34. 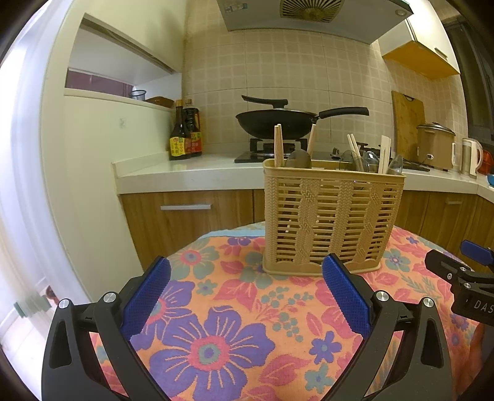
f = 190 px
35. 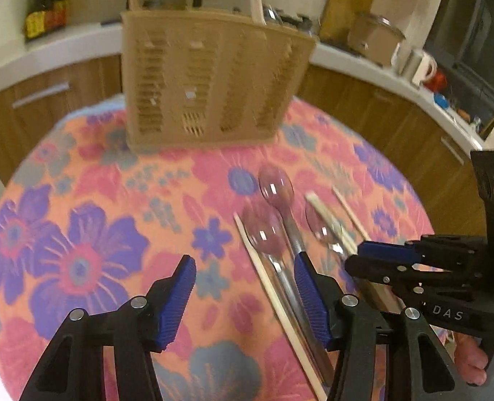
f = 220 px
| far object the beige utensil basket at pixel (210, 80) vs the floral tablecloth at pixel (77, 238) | the beige utensil basket |
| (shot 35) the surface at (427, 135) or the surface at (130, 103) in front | the surface at (130, 103) |
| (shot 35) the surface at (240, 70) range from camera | 182 mm |
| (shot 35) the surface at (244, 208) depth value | 205 mm |
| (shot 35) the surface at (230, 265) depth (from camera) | 168 mm |
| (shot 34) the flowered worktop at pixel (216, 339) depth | 154 mm |
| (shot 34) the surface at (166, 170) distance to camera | 482 mm |
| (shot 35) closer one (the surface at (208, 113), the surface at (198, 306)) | the surface at (198, 306) |
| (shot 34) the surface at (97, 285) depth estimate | 350 mm |
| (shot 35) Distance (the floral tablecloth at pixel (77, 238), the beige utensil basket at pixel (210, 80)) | 182 mm |
